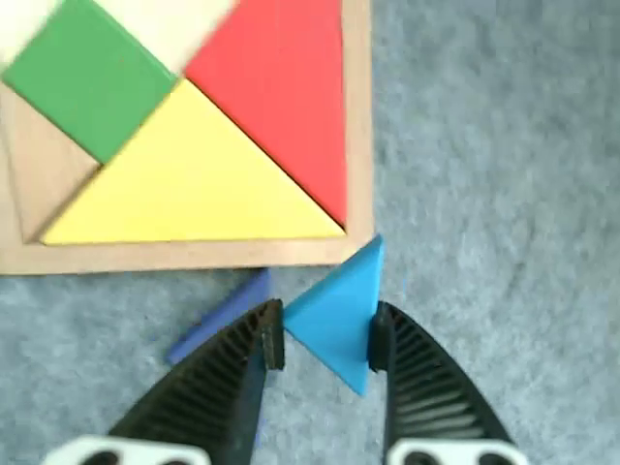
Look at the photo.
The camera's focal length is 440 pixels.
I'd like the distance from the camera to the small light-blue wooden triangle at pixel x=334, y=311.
114 millimetres
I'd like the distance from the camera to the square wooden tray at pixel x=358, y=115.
143 millimetres
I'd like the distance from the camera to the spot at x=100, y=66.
127 millimetres
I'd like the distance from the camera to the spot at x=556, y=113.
163 millimetres
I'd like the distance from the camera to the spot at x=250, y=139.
137 millimetres
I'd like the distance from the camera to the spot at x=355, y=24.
137 millimetres
